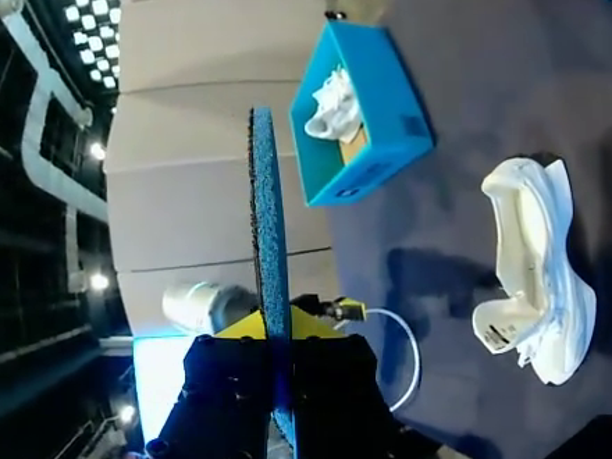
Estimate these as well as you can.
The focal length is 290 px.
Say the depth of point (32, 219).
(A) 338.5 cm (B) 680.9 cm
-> A
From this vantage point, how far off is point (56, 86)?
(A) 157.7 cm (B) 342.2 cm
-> B
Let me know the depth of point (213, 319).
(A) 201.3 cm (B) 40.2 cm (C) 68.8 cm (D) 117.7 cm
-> B
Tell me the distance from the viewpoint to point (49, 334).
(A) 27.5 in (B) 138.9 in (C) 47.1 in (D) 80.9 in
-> B
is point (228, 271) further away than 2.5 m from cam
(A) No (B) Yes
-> A
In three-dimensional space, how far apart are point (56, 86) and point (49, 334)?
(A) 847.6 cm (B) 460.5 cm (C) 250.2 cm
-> B
